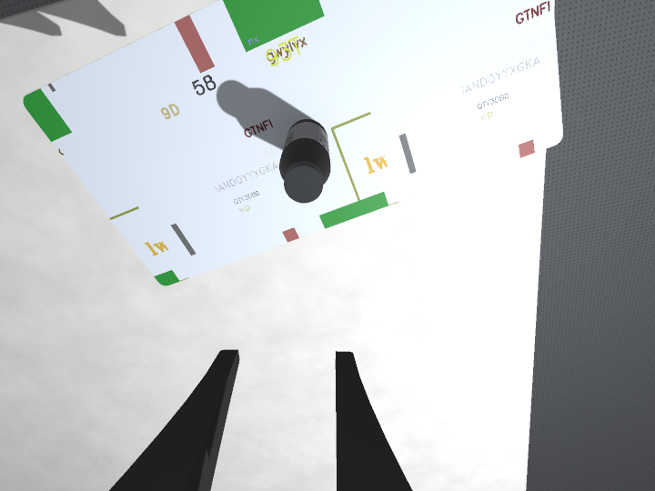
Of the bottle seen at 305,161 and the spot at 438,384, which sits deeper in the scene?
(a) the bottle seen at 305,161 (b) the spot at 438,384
(b)
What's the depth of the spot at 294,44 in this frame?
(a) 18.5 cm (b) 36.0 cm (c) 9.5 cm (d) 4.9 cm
(b)
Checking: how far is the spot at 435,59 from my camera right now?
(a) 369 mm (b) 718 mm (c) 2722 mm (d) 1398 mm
(a)
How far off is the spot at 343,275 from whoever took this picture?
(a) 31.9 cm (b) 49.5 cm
(b)
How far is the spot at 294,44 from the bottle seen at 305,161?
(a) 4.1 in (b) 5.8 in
(b)
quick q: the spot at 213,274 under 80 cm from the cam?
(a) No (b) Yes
(b)
